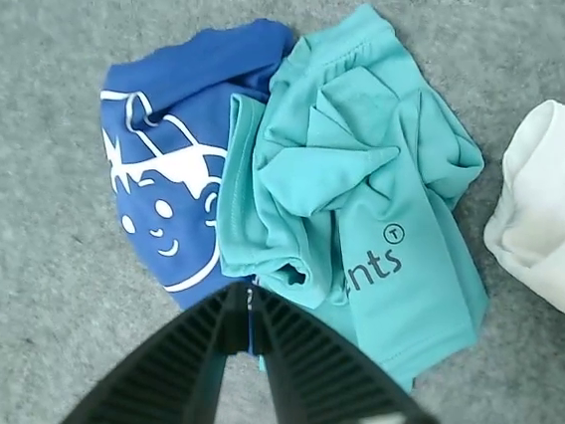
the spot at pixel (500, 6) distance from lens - 11.5 in.
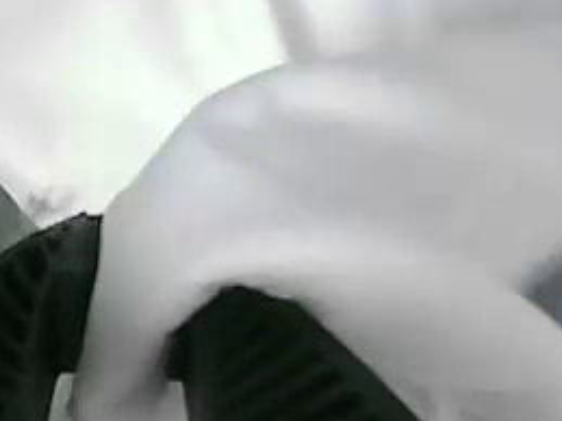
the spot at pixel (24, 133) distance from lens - 8.0 in.
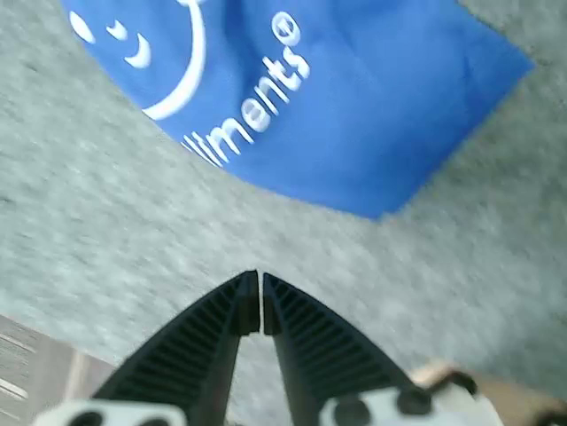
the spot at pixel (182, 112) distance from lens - 7.7 in.
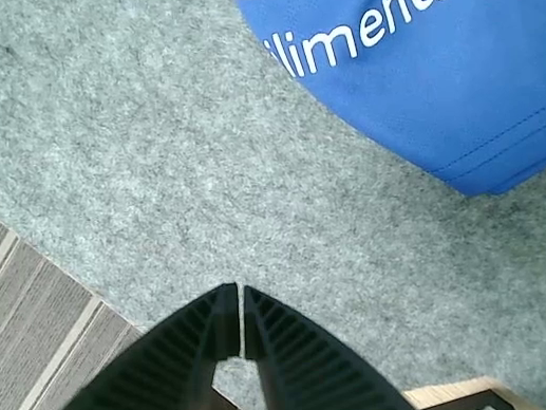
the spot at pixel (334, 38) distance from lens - 7.2 in.
